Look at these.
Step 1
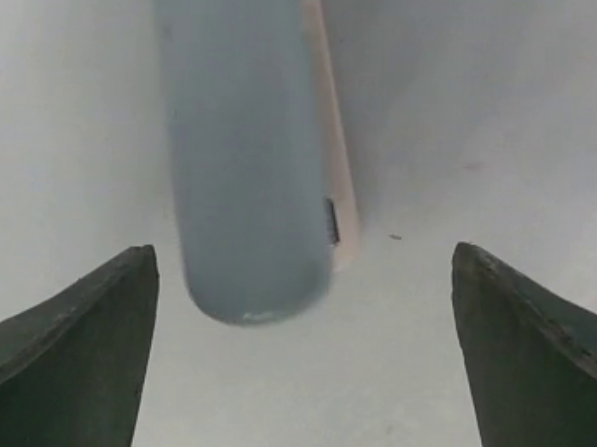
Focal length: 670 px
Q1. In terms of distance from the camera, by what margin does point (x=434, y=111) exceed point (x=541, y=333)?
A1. 7.3 centimeters

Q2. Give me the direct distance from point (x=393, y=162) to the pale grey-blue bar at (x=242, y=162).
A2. 5.6 centimeters

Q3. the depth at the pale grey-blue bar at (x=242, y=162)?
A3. 12.7 centimeters

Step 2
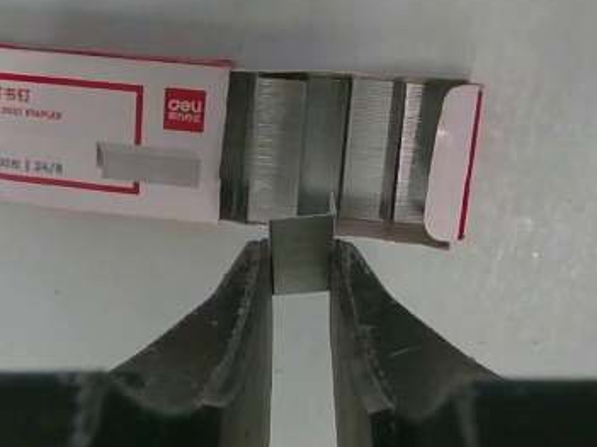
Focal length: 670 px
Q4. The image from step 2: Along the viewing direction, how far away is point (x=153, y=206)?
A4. 16.1 centimeters

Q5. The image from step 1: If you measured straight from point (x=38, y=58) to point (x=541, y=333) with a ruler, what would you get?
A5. 15.5 centimeters

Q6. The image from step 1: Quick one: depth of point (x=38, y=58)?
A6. 18.5 centimeters

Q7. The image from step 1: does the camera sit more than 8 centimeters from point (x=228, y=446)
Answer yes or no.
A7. yes

